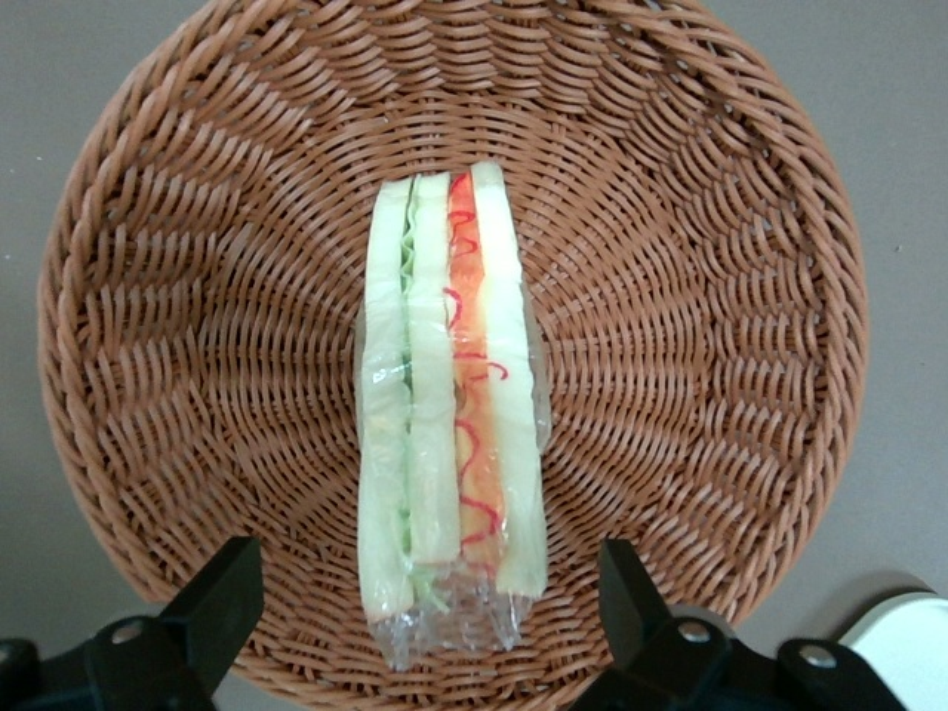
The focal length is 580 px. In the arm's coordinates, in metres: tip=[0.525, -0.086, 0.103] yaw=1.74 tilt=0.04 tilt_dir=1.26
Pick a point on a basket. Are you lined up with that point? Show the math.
Basket: at (689, 243)
Going straight down, the gripper lands at: (435, 547)
Error right in the picture ≈ 0.105 m
Error up in the picture ≈ 0.085 m
Picture right, in the arm's axes = (cos(yaw), sin(yaw)) = (cos(1.74), sin(1.74)) = (-0.168, 0.986)
Picture up, in the arm's axes = (-sin(yaw), cos(yaw)) = (-0.986, -0.168)
Move = error right · picture right + error up · picture up = 0.105 · (-0.168, 0.986) + 0.085 · (-0.986, -0.168) = (-0.101, 0.089) m
Goal = tip + move = (0.525, -0.086) + (-0.101, 0.089) = (0.424, 0.003) m
Distance to move = √((-0.101)² + 0.089²) = 0.135 m
Lined up (within 0.02 m)? 0.135 ≥ 0.02, so no
